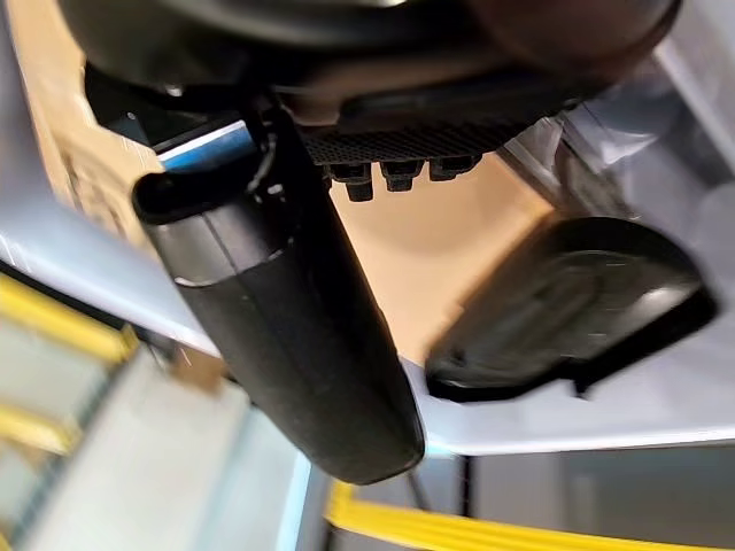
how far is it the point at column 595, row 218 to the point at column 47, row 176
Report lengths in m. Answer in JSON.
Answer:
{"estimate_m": 0.389}
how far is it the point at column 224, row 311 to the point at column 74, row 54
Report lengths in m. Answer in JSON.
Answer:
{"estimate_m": 0.218}
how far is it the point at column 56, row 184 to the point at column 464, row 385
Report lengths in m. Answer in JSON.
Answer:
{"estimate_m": 0.429}
